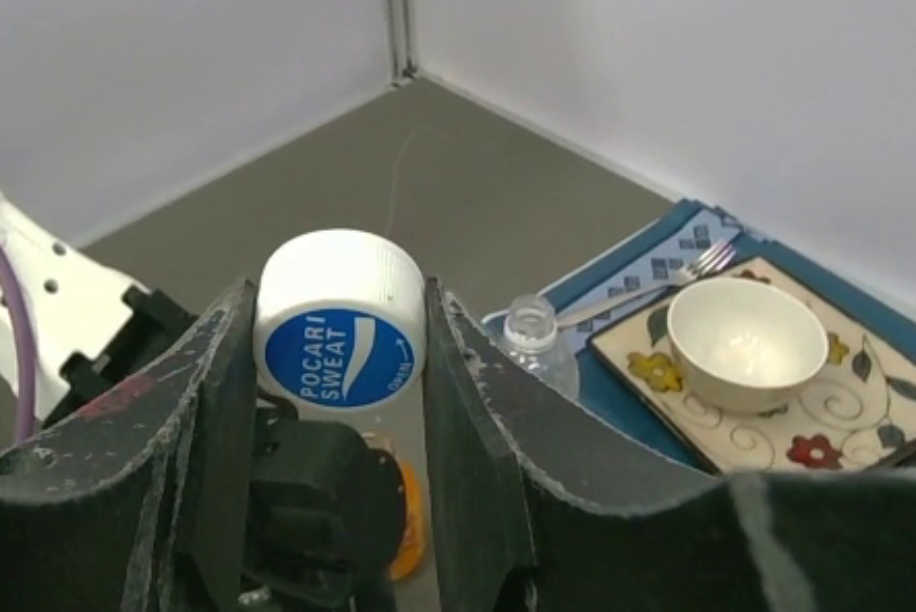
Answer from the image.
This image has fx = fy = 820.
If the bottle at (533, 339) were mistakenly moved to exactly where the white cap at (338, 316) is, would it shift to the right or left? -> Left.
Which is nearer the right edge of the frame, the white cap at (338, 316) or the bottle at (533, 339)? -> The bottle.
